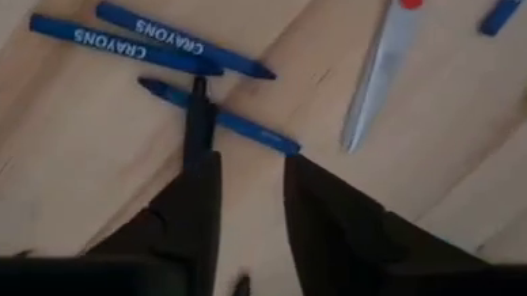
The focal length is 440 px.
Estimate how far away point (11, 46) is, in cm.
19.7
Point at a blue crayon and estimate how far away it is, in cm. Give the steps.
Pixel: (45, 25)
Opposite edges: (30, 20), (222, 74)
Apparent size = √((222 − 30)² + (74 − 20)²) = 199 px
Physical size ≈ 8.8 cm
Distance = focal length × physical size ÷ apparent size = 440 × 8.8 ÷ 199 = 19.5 cm
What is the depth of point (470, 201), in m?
0.257
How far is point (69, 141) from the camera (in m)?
0.215
